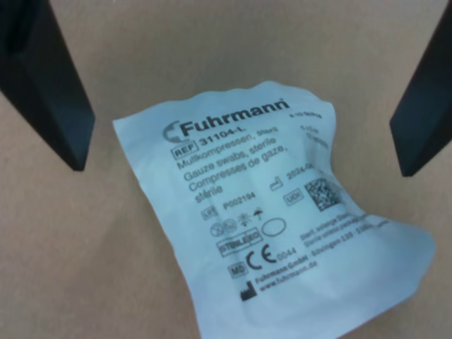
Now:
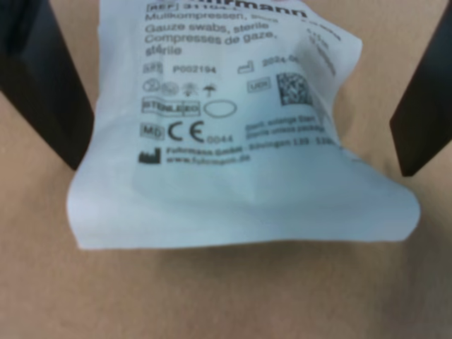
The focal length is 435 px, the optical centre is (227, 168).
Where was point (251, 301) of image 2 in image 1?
out of view
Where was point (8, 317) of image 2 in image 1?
out of view
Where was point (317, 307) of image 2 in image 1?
out of view
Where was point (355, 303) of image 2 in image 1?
out of view
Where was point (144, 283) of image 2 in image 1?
out of view
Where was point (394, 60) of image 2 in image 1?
hidden
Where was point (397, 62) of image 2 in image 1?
hidden
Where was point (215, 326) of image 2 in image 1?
out of view
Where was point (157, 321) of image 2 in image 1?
out of view
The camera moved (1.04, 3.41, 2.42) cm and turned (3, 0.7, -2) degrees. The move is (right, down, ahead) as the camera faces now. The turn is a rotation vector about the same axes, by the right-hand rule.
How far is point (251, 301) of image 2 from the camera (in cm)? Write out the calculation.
Match in image 1: out of view, so can't triangulate
Depth by eye ≈ 10.8 cm
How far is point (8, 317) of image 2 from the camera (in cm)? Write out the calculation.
Match in image 1: out of view, so can't triangulate
Depth by eye ≈ 9.9 cm
